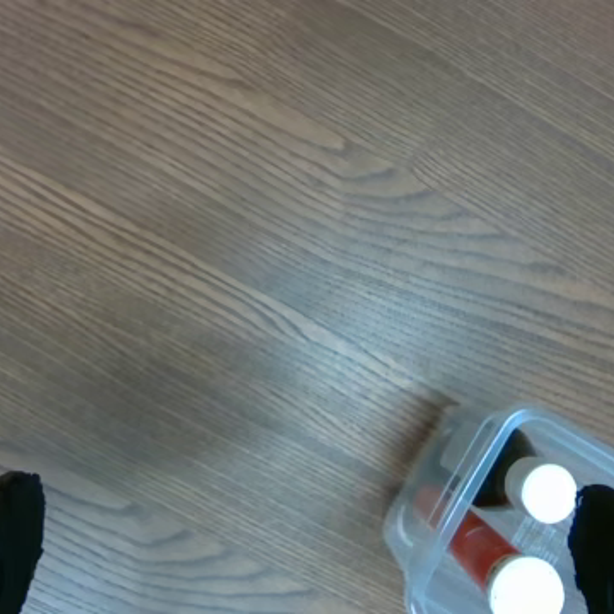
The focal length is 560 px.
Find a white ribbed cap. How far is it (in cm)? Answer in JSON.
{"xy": [529, 577], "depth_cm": 25.0}
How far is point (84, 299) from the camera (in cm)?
35.9
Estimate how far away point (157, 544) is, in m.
0.360
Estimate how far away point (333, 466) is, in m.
0.378
